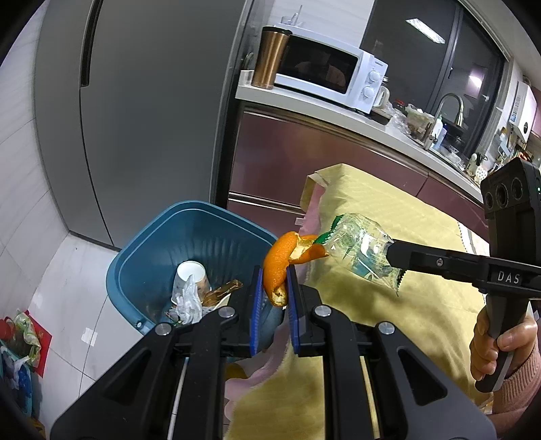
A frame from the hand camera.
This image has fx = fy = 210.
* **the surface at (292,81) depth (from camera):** 0.651 m
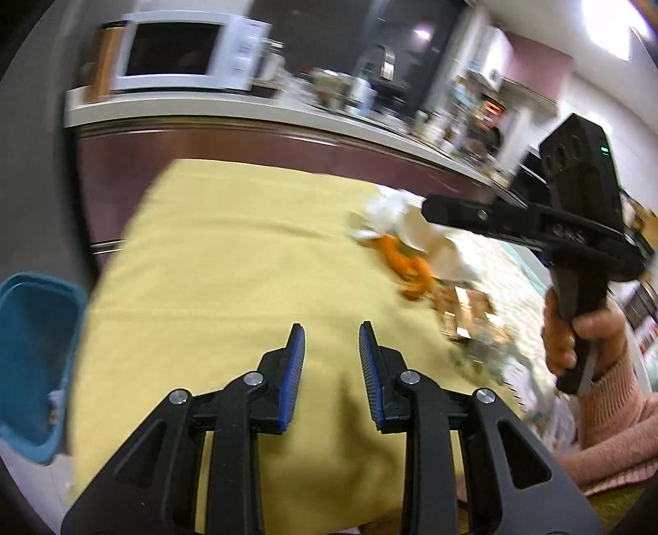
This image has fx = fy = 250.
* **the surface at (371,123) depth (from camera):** 1.231 m
